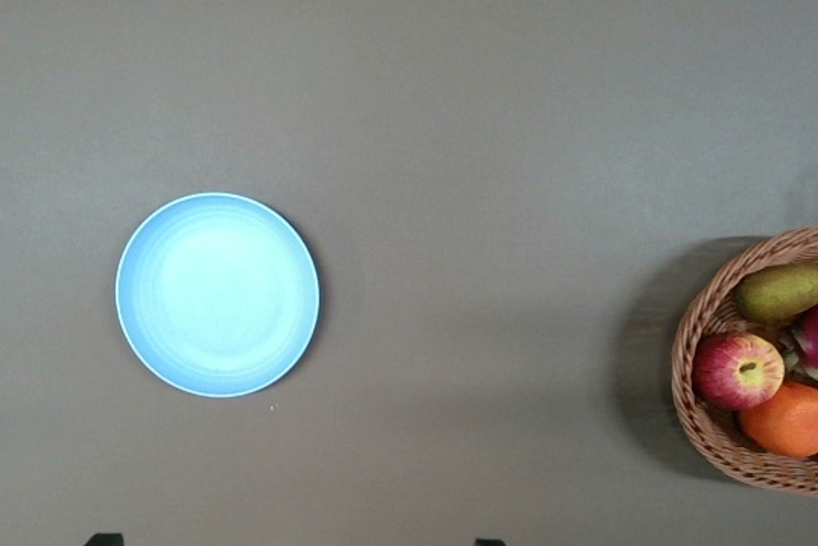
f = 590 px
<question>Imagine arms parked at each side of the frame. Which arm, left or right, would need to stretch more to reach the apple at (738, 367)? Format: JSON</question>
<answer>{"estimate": "left"}</answer>
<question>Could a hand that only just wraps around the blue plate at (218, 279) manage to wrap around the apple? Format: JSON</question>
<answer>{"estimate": "yes"}</answer>
